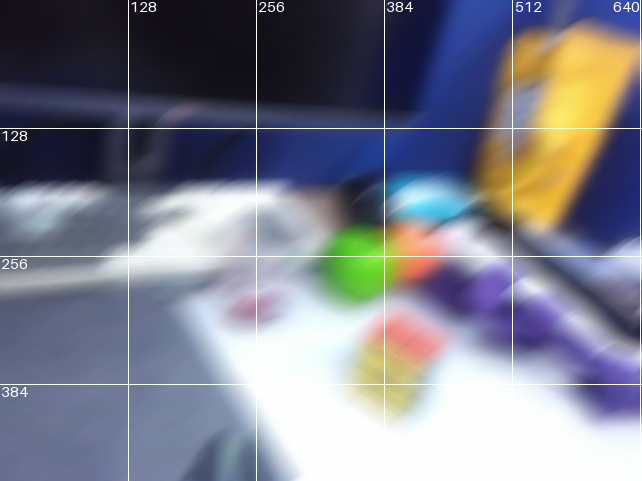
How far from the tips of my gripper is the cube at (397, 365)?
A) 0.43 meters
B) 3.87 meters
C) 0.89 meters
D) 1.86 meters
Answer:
A
